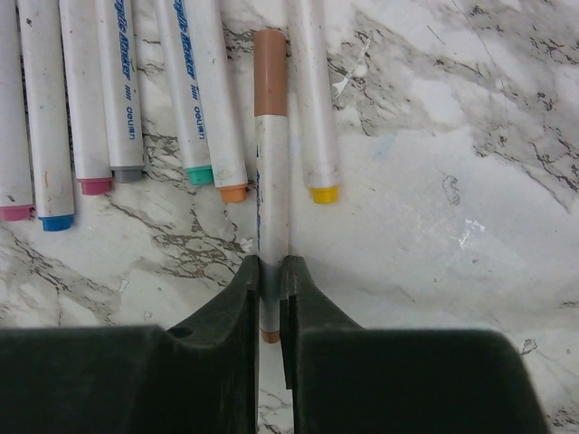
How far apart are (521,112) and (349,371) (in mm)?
147

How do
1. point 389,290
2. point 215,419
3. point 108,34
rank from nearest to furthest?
point 215,419 → point 108,34 → point 389,290

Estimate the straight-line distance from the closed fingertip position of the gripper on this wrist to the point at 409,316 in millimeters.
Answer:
63

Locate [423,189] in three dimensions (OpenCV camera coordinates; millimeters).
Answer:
(54, -12, 145)

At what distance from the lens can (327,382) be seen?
0.103 ft

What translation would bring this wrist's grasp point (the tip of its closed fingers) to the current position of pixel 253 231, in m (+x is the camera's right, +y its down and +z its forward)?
(-0.009, -0.013, 0.002)

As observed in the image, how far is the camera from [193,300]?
0.518 feet

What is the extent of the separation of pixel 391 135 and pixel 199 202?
3.28 inches

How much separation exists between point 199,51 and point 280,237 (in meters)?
0.07

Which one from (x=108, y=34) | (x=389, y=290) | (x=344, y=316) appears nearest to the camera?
(x=344, y=316)

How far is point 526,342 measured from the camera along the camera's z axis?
155mm

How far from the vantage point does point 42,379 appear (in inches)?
1.23

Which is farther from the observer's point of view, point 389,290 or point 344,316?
point 389,290

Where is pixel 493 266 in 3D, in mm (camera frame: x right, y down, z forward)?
(86, 20, 150)

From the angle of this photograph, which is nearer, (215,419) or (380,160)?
(215,419)

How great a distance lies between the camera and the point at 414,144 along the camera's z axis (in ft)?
0.47

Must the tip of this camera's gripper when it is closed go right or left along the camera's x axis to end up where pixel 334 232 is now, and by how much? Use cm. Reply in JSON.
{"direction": "right", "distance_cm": 2.5}

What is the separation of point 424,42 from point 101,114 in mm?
128

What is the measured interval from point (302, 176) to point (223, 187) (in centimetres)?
3.2

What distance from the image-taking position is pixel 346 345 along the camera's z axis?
0.03 m

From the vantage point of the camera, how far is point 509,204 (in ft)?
0.47

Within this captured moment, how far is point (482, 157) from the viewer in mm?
142

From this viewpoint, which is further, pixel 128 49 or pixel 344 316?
pixel 128 49

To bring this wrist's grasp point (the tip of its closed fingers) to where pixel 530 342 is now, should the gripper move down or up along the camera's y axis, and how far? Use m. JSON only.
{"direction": "down", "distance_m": 0.036}

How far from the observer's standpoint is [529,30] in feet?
0.44

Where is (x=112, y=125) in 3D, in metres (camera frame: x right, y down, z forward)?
(-0.068, -0.036, 0.135)

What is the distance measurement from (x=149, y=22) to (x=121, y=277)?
107mm
